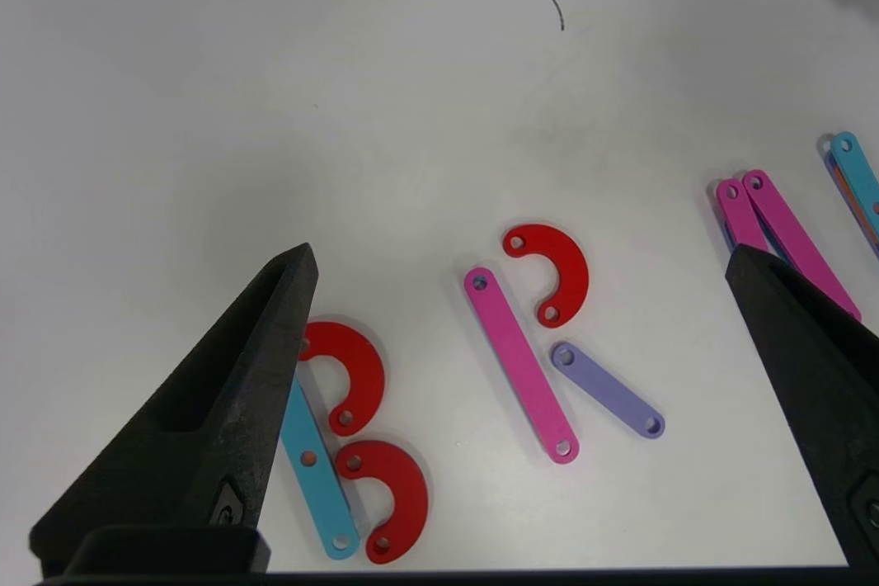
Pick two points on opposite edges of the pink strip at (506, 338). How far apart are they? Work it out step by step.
Real size ≈ 13.2 cm
Edges: (472, 270), (569, 462)
Apparent size = √((569 - 472)² + (462 - 270)²) = 215 px
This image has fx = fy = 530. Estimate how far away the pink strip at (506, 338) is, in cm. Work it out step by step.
Distance = focal length · real size / apparent size = 530 · 13.2 / 215 = 32.5 cm
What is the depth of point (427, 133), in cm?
35.1
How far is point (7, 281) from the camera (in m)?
0.310
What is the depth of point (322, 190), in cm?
33.8
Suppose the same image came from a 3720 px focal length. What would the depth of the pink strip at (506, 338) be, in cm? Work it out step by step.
Distance = focal length · real size / apparent size = 3720 · 13.2 / 215 = 228.4 cm
